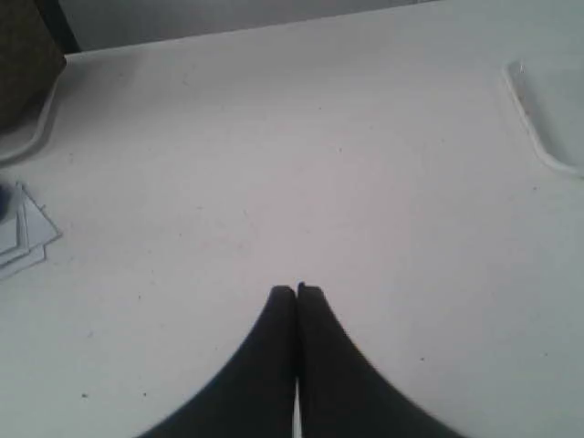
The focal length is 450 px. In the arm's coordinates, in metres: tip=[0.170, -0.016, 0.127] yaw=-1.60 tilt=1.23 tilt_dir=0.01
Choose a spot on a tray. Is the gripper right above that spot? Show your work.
Tray: at (547, 113)
Where the gripper would land: below the picture
Offset right in the picture ≈ 0.219 m
Offset up in the picture ≈ 0.293 m
Picture right, in the arm's axes = (cos(yaw), sin(yaw)) = (cos(-1.60), sin(-1.60)) = (-0.029, -1.000)
Picture up, in the arm's axes = (-sin(yaw), cos(yaw)) = (1.000, -0.029)
Move = offset right · picture right + offset up · picture up = 0.219 · (-0.029, -1.000) + 0.293 · (1.000, -0.029) = (0.287, -0.227) m
Target = tip + move = (0.170, -0.016) + (0.287, -0.227) = (0.457, -0.243) m
Length of the move = √(0.287² + (-0.227)²) = 0.366 m
Lined up (within 0.02 m)? 0.366 ≥ 0.02, so no
